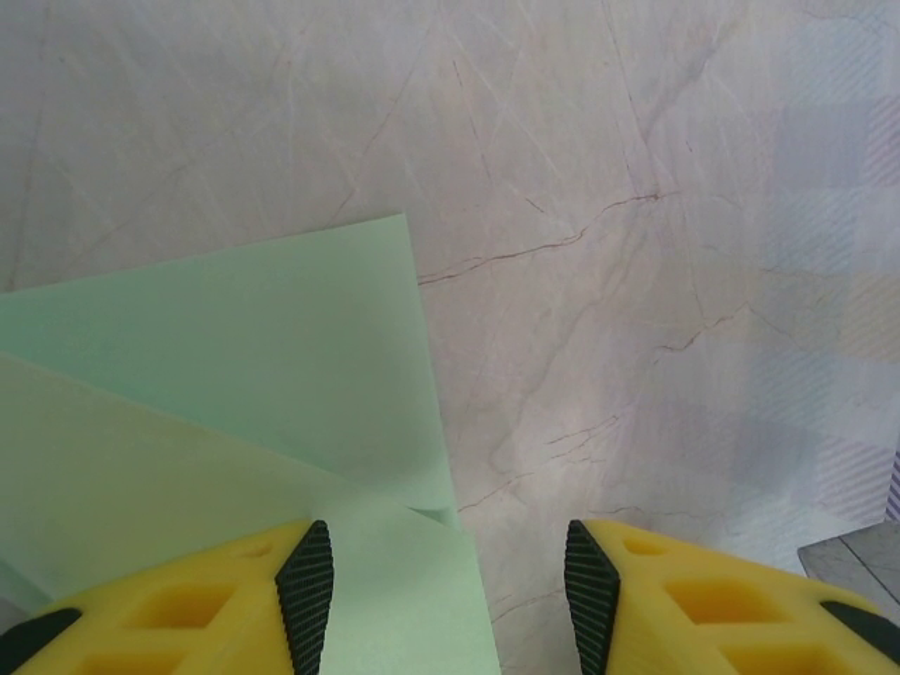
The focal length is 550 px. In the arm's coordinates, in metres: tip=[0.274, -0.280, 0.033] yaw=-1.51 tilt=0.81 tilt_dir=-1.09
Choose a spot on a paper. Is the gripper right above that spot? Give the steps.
Paper: pixel (286, 345)
Where the gripper would land: (386, 515)
Error right in the image ≈ -0.019 m
Error up in the image ≈ 0.035 m
Image right, in the arm's axes = (cos(yaw), sin(yaw)) = (cos(-1.51), sin(-1.51)) = (0.061, -0.998)
Image up, in the arm's axes = (-sin(yaw), cos(yaw)) = (0.998, 0.061)
Move = error right * image right + error up * image up = -0.019 * (0.061, -0.998) + 0.035 * (0.998, 0.061) = (0.034, 0.021) m
Target = tip + move = (0.274, -0.280) + (0.034, 0.021) = (0.308, -0.259) m
Length of the move = sqrt(0.034^2 + 0.021^2) = 0.040 m
Lined up (within 0.02 m)? 0.040 >= 0.02, so no
